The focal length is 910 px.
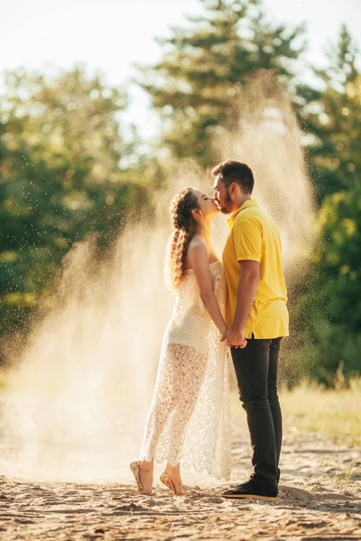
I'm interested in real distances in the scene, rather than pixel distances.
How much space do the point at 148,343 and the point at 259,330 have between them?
11.7 meters

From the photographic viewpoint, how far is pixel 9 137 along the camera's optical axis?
29219 mm

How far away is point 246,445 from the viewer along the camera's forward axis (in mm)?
9789

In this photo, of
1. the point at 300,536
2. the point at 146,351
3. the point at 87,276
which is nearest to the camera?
the point at 300,536

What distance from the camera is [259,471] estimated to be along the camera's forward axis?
18.4ft

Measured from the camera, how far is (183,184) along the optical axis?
82.7ft

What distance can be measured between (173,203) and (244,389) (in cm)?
131

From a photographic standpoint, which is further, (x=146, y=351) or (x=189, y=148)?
(x=189, y=148)

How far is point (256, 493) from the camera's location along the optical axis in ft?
18.3

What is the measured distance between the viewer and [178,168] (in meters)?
29.3

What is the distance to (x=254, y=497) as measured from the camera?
554 centimetres

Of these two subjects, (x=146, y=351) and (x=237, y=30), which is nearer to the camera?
(x=146, y=351)

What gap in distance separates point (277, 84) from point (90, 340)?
15.7 m

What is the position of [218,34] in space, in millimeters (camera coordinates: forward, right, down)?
(30609, 1290, -7936)

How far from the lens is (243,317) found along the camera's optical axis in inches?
216

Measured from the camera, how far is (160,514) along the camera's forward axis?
191 inches

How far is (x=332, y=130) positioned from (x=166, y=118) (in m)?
5.71

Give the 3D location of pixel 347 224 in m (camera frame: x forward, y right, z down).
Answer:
(21.36, 3.91, -1.09)

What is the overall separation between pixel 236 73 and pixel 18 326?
37.1 ft

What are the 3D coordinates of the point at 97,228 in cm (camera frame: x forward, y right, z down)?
(2761, -253, -127)

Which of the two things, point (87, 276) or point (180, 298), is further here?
point (87, 276)

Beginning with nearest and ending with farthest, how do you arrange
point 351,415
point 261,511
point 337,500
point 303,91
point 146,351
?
point 261,511 → point 337,500 → point 351,415 → point 146,351 → point 303,91

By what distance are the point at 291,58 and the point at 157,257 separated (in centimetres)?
1504
